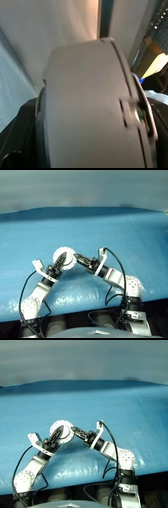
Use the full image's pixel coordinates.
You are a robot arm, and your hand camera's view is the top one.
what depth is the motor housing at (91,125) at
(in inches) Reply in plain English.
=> Relative to the camera, the motor housing at (91,125) sits at a depth of 2.4 inches.
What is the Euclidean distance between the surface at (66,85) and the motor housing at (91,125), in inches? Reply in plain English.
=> The distance from the surface at (66,85) to the motor housing at (91,125) is 0.7 inches.
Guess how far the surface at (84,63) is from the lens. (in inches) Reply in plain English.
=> The range from the camera to the surface at (84,63) is 2.9 inches.
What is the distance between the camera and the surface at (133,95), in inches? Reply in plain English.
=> The surface at (133,95) is at a depth of 2.6 inches.
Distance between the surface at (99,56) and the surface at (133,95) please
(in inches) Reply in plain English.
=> The 3D distance between the surface at (99,56) and the surface at (133,95) comes to 0.9 inches.
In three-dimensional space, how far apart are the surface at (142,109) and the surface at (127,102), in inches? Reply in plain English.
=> Measured in 3D, the distance from the surface at (142,109) to the surface at (127,102) is 0.3 inches.
